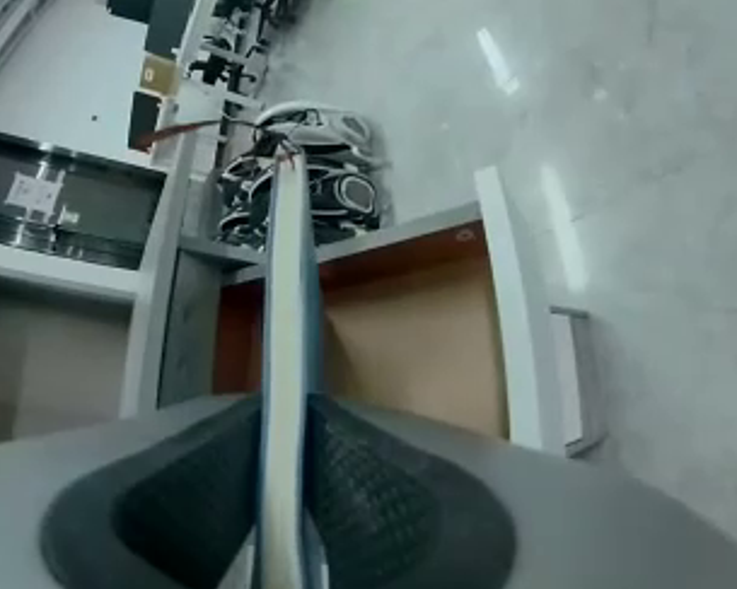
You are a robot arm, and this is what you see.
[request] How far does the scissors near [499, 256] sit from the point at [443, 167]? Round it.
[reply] No scissors in view, so I can't say.
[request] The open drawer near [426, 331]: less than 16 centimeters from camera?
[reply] No.
